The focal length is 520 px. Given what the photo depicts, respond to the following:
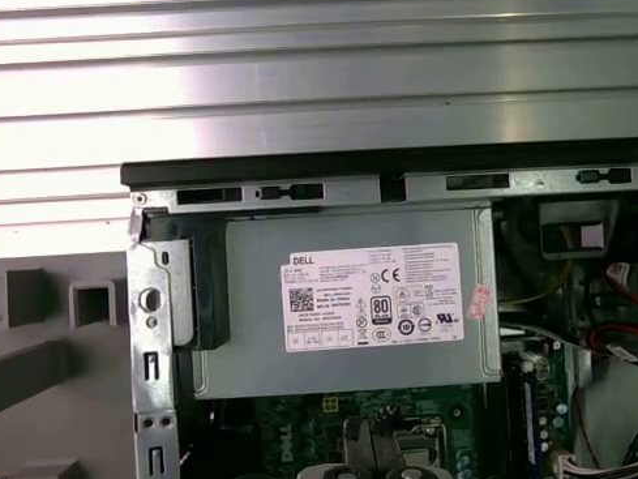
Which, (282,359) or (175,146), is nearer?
(282,359)

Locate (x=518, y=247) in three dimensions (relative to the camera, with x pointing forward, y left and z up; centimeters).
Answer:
(37.3, -14.7, -0.6)

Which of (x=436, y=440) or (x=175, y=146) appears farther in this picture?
(x=175, y=146)

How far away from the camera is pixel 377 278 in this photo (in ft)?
0.732

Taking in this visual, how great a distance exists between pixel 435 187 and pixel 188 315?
11.4 centimetres

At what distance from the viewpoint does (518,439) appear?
0.348 meters

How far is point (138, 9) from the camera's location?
0.388 meters

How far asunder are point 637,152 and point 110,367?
353 mm

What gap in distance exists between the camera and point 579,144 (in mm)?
214

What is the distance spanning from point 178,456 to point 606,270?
0.880 ft

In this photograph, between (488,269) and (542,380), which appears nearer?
(488,269)

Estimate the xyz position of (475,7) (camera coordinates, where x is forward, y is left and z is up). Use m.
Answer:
(0.385, -0.119, 0.177)

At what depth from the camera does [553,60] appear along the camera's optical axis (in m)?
0.384

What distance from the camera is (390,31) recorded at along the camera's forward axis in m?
0.385

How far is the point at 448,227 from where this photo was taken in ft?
0.731

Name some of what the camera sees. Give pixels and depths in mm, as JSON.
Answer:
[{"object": "grey fixture plate", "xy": [0, 375], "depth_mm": 301}]

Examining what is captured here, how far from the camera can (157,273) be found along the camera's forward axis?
21.1 cm

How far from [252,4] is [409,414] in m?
0.321
